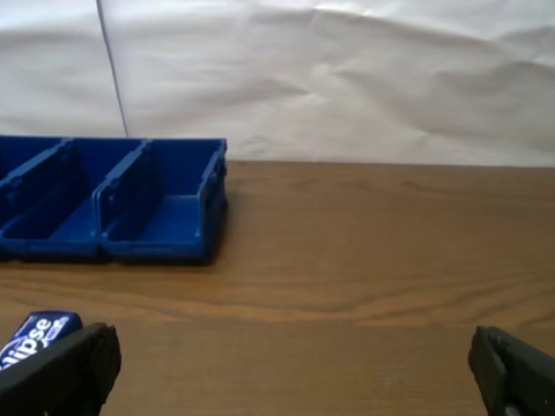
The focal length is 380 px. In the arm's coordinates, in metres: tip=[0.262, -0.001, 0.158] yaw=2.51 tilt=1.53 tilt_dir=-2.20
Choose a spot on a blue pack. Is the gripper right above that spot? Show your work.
Blue pack: at (47, 325)
Going straight down, the gripper lands: below the image
Error right in the image ≈ -0.192 m
Error up in the image ≈ 0.127 m
Image right, in the arm's axes = (cos(yaw), sin(yaw)) = (cos(2.51), sin(2.51)) = (-0.807, 0.590)
Image up, in the arm's axes = (-sin(yaw), cos(yaw)) = (-0.590, -0.807)
Move = error right · image right + error up · image up = -0.192 · (-0.807, 0.590) + 0.127 · (-0.590, -0.807) = (0.080, -0.216) m
Goal = tip + move = (0.262, -0.001) + (0.080, -0.216) = (0.342, -0.217) m
Length of the move = √(0.080² + (-0.216)²) = 0.230 m
Lined up (within 0.02 m)? 0.230 ≥ 0.02, so no
